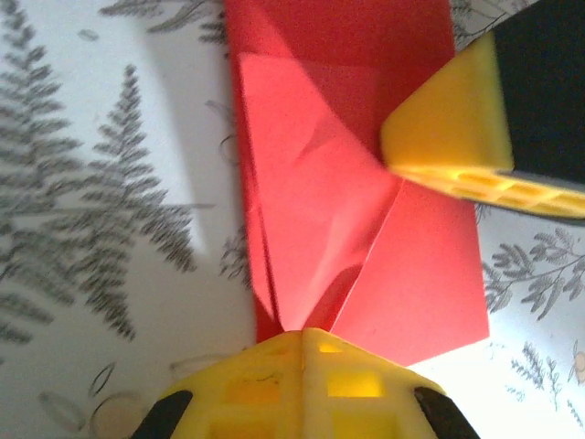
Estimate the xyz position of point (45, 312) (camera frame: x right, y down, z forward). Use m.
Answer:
(-0.050, 0.019, 0.071)

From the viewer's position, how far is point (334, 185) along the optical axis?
0.346 ft

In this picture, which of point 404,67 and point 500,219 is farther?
point 500,219

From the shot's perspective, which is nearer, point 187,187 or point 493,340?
point 187,187

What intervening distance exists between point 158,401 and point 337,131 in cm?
8.4

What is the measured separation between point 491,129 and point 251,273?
2.68 inches

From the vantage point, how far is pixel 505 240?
146 mm

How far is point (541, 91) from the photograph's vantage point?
0.264 feet

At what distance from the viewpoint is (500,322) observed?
140 millimetres

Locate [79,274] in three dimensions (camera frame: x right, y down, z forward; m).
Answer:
(-0.045, 0.012, 0.074)

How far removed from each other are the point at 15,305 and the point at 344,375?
6.6cm

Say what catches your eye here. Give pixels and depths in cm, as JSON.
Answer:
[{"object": "longer red strip", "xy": [347, 229], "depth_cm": 10.6}]

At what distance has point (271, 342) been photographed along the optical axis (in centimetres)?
8.4

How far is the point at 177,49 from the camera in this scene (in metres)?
0.09

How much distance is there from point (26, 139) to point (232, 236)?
0.05 metres

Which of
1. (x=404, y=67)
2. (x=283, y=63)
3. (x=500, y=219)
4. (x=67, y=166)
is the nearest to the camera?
(x=67, y=166)

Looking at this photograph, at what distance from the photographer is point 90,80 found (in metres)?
0.08

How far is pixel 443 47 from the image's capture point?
13.7cm
